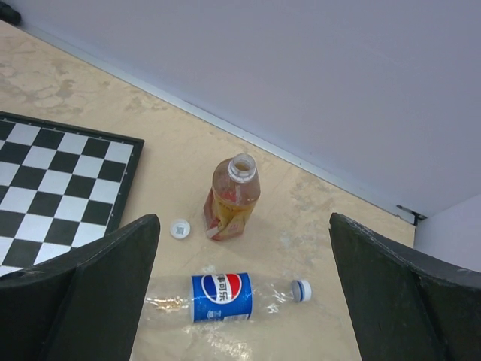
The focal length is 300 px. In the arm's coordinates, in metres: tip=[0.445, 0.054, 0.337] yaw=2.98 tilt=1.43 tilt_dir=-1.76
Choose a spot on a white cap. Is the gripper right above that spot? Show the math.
White cap: pixel (301, 287)
Where the gripper would land: (197, 306)
Gap right in the picture ≈ 0.147 m
Gap up in the picture ≈ 0.034 m
Picture right, in the arm's axes = (cos(yaw), sin(yaw)) = (cos(2.98), sin(2.98)) = (-0.987, 0.161)
Picture up, in the arm's axes = (-sin(yaw), cos(yaw)) = (-0.161, -0.987)
Move = gap right × picture right + gap up × picture up = 0.147 × (-0.987, 0.161) + 0.034 × (-0.161, -0.987) = (-0.151, -0.010) m
New position = tip + move = (0.445, 0.054) + (-0.151, -0.010) = (0.294, 0.044) m
Distance to move = √((-0.151)² + (-0.010)²) = 0.151 m
Lined up (within 0.02 m)? 0.151 ≥ 0.02, so no
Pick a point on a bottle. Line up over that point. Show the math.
Bottle: pixel (177, 301)
Where the gripper would land: (197, 306)
Gap right in the picture ≈ -0.025 m
Gap up in the picture ≈ 0.014 m
Picture right, in the arm's axes = (cos(yaw), sin(yaw)) = (cos(2.98), sin(2.98)) = (-0.987, 0.161)
Picture up, in the arm's axes = (-sin(yaw), cos(yaw)) = (-0.161, -0.987)
Move = gap right × picture right + gap up × picture up = -0.025 × (-0.987, 0.161) + 0.014 × (-0.161, -0.987) = (0.022, -0.018) m
New position = tip + move = (0.445, 0.054) + (0.022, -0.018) = (0.467, 0.036) m
Distance to move = √(0.022² + (-0.018)²) = 0.028 m
Already lined up (within 0.02 m)? 0.028 ≥ 0.02, so no
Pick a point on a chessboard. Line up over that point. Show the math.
Chessboard: pixel (68, 176)
Where the gripper would land: (197, 306)
Gap right in the picture ≈ -0.207 m
Gap up in the picture ≈ 0.176 m
Picture right, in the arm's axes = (cos(yaw), sin(yaw)) = (cos(2.98), sin(2.98)) = (-0.987, 0.161)
Picture up, in the arm's axes = (-sin(yaw), cos(yaw)) = (-0.161, -0.987)
Move = gap right × picture right + gap up × picture up = -0.207 × (-0.987, 0.161) + 0.176 × (-0.161, -0.987) = (0.176, -0.207) m
New position = tip + move = (0.445, 0.054) + (0.176, -0.207) = (0.621, -0.153) m
Distance to move = √(0.176² + (-0.207)²) = 0.272 m
Already lined up (within 0.02 m)? 0.272 ≥ 0.02, so no
